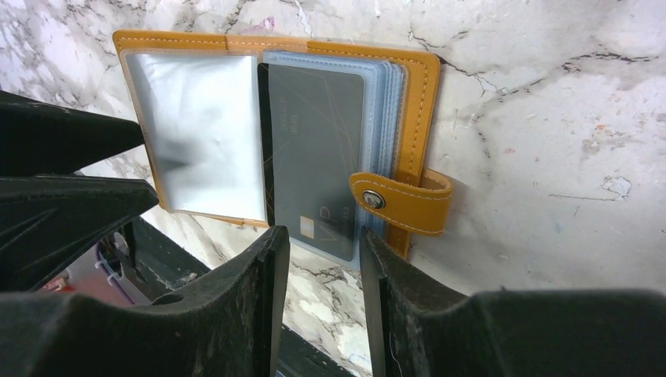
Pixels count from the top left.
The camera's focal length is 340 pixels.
Input: What is the depth value of pixel column 473, row 157, in cm? Number only.
Output: 12.3
Input: What is the depth value of pixel column 587, row 207, in cm? Number only.
Output: 10.6
Input: What is the depth value of pixel column 634, row 178, in cm? Number only.
Output: 9.7
Input: What is the depth value of pixel column 451, row 20, in cm? Number only.
Output: 11.1
Input: What is the depth value of pixel column 411, row 255, in cm? Number only.
Output: 15.4
Input: What is the depth value of pixel column 641, row 259, in cm? Number only.
Output: 10.3
Input: Depth estimate for pixel column 513, row 71, please. In cm, please. Number only.
Output: 10.6
